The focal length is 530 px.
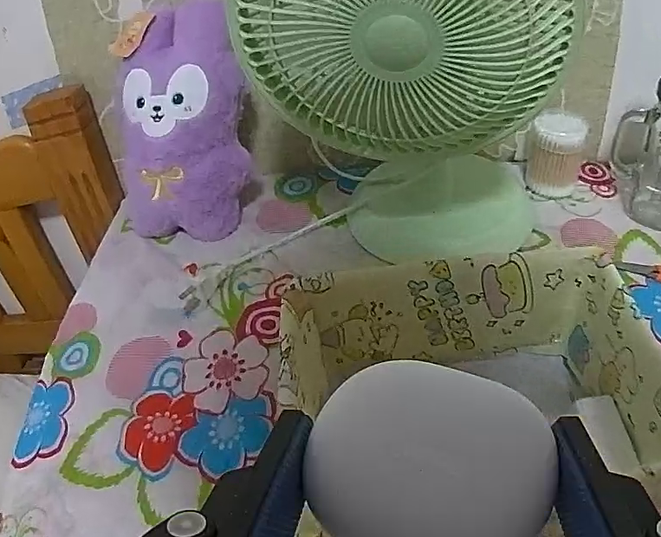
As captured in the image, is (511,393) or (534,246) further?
(534,246)

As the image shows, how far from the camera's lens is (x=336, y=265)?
0.47 metres

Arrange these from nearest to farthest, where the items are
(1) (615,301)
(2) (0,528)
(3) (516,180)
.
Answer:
(1) (615,301)
(2) (0,528)
(3) (516,180)

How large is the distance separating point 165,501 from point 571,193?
46.9 cm

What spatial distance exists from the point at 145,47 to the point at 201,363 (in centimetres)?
29.5

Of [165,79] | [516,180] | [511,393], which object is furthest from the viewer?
[516,180]

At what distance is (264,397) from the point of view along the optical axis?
0.37 m

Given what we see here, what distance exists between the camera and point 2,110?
541 millimetres

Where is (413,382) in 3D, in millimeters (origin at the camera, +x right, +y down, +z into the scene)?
(18, 25, 113)

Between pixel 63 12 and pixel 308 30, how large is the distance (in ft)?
1.16

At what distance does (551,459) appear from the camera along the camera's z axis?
0.10 m

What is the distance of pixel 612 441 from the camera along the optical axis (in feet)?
0.83

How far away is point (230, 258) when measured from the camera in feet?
1.63

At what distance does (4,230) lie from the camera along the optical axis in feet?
2.03

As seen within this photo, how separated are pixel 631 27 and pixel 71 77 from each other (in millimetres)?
608

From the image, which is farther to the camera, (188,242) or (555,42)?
(188,242)

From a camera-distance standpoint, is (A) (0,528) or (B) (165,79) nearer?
(A) (0,528)

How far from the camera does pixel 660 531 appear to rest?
6.4cm

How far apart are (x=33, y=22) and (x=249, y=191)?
0.32m

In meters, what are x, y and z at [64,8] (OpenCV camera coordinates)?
(-0.294, -0.271, 0.467)

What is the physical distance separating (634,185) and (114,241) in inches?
21.09

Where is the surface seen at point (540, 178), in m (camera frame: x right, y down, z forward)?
(0.210, -0.093, 0.505)

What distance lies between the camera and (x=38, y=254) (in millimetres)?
645
